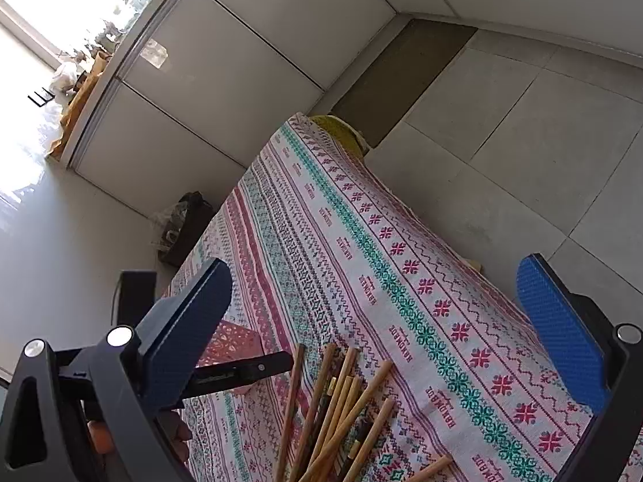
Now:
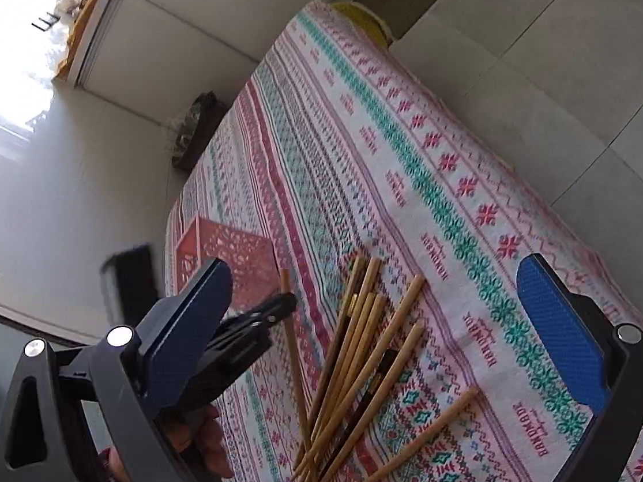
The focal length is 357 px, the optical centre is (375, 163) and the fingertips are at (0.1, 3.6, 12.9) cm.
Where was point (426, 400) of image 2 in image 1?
[399, 461]
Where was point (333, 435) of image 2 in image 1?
out of view
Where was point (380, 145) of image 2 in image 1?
[355, 253]
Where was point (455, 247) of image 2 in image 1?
[417, 335]
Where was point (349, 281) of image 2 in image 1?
[328, 367]
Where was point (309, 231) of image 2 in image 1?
[294, 326]
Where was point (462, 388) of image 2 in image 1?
[429, 449]
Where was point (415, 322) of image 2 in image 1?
[387, 397]
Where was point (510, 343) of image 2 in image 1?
[465, 408]
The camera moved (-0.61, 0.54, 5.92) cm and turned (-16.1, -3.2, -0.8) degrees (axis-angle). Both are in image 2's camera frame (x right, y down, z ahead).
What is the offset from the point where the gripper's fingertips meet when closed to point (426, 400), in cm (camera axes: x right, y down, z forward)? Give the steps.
Same point in image 1: (399, 461)
Lens distortion: too large to triangulate
Estimated depth ≈ 20.8 cm
Right of the camera ≈ 3.6 cm
Down from the camera ≈ 16.7 cm
Offset = (right, down, depth) - fingertips = (3.6, 16.7, 20.8) - (0.1, 3.6, 12.9) = (3.5, 13.1, 7.9) cm
Is that point where the fingertips would close? no
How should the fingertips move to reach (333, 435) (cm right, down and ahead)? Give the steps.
Same point in image 1: out of view, so can't triangulate
Estimated depth ≈ 24.4 cm
Right of the camera ≈ -3.7 cm
Down from the camera ≈ 23.9 cm
Offset = (right, down, depth) - fingertips = (-3.7, 23.9, 24.4) - (0.1, 3.6, 12.9) = (-3.8, 20.3, 11.5) cm
Is that point where the fingertips would close? no
